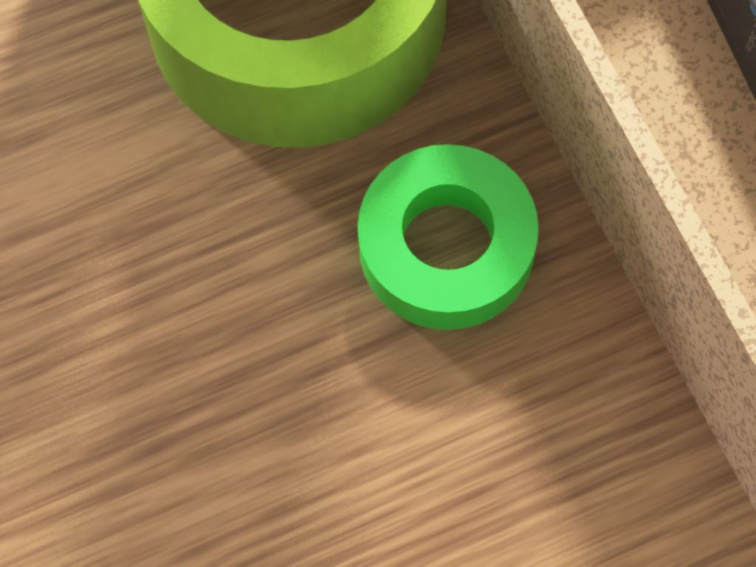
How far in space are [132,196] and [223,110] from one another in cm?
4.6

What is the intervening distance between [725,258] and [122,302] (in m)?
0.21

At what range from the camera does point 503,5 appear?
58.9 centimetres

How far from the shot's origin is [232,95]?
1.863 ft

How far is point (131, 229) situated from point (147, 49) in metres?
0.07

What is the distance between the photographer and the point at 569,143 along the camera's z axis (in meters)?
0.58

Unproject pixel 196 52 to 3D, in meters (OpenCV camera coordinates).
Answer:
(-0.062, -0.079, 0.560)

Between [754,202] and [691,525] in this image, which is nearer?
[691,525]

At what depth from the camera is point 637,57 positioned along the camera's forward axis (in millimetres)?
607

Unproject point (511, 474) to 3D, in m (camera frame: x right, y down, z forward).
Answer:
(0.045, 0.065, 0.557)

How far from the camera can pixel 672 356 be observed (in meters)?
0.57

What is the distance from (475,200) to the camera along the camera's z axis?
0.58 meters

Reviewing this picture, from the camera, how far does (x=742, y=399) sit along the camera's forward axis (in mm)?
515

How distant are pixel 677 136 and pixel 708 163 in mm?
15

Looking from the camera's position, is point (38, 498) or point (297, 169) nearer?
point (38, 498)

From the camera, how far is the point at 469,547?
1.800ft

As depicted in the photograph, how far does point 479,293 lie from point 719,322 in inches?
3.50

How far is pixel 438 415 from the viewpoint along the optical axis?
56.4 centimetres

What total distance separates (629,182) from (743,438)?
9.0cm

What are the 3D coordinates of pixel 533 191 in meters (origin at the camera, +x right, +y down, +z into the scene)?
(0.056, -0.033, 0.592)
